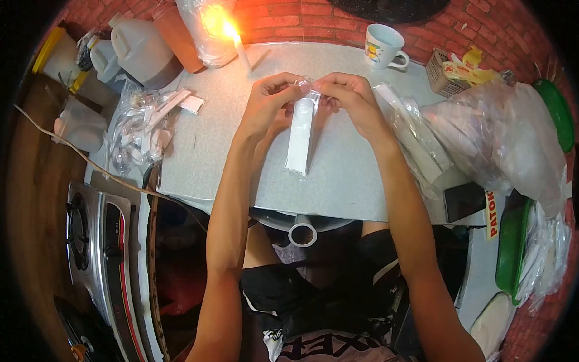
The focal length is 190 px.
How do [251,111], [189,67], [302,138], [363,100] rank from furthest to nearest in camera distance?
1. [189,67]
2. [302,138]
3. [251,111]
4. [363,100]

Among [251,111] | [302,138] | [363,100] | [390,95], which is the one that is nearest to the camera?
[363,100]

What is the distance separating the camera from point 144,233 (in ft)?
1.139

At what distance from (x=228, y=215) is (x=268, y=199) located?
81 mm

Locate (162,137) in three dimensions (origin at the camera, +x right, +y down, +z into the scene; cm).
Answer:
(-30.1, -10.5, 37.1)

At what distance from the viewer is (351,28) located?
341 millimetres

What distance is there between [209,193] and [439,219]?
19.17 inches

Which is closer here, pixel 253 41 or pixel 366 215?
pixel 366 215

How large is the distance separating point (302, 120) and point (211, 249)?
0.876ft

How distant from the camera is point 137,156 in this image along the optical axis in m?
0.351

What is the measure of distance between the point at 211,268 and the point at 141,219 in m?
0.240

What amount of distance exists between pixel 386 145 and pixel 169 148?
1.499ft

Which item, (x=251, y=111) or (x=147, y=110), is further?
(x=147, y=110)

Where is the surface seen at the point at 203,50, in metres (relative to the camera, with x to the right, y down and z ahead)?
(-0.207, -0.313, 0.345)

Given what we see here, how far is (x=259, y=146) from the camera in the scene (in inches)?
14.14

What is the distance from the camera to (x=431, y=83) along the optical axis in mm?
351

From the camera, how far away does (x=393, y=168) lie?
0.894 ft

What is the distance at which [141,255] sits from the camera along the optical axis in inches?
13.37

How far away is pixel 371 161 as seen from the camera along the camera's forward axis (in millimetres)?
344

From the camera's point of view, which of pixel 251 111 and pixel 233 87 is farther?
pixel 233 87

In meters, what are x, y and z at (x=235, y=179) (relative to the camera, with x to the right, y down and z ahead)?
(-0.087, -0.002, 0.302)

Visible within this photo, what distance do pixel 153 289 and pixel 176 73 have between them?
57.8cm

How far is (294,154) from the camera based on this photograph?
12.99 inches
